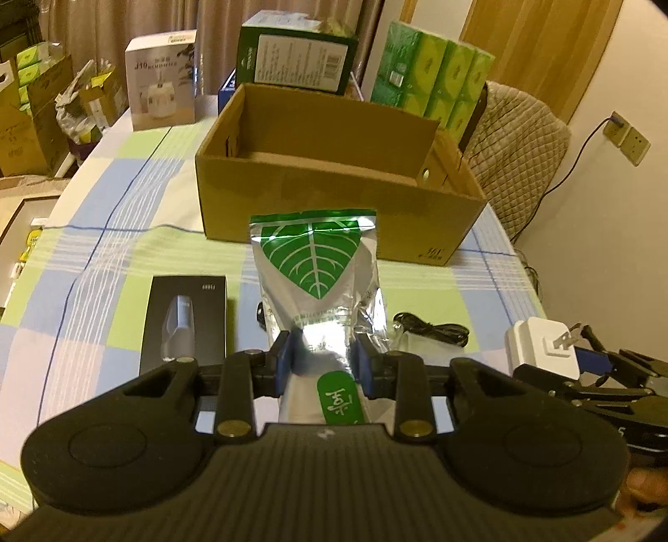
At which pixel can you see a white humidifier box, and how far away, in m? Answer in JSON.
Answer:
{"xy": [163, 79], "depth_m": 0.443}

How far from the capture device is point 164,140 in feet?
1.64

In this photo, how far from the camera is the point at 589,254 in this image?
0.69m

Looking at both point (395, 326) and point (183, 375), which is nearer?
point (183, 375)

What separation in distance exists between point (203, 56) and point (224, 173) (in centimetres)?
136.6

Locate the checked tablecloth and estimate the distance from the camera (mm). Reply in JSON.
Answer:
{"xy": [125, 234], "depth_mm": 359}

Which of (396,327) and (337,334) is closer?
(337,334)

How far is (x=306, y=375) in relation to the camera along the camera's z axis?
134mm

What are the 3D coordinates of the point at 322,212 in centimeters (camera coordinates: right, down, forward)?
(-0.2, -3.2, 18.7)

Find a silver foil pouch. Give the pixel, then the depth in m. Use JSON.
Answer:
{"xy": [320, 275], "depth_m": 0.163}

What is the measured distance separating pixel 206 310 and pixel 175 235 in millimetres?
153

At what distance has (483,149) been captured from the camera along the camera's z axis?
2.424 ft

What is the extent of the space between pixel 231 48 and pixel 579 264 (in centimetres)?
169.8

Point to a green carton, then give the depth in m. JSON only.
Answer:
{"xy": [292, 54], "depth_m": 0.440}

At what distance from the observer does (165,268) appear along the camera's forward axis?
342mm

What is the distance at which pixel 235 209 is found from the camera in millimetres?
340

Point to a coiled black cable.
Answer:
(434, 329)

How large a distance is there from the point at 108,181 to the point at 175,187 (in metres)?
0.14

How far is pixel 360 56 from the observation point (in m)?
1.26

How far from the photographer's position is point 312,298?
6.15 inches

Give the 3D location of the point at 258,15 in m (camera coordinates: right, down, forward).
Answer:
(-0.140, -0.516, 0.478)

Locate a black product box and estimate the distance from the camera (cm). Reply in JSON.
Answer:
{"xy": [184, 321], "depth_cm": 26.2}

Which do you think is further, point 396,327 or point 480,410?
point 396,327
